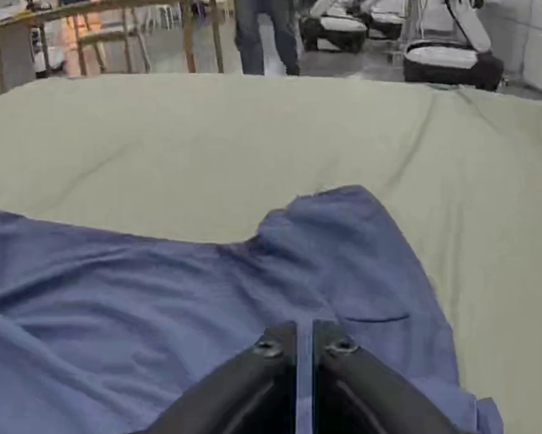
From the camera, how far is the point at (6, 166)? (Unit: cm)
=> 57.8 cm
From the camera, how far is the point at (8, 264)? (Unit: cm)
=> 35.1 cm
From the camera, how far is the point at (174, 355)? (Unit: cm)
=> 27.3 cm
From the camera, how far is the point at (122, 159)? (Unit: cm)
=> 58.3 cm
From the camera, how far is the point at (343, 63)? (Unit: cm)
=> 314.8 cm
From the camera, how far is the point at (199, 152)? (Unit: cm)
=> 59.4 cm
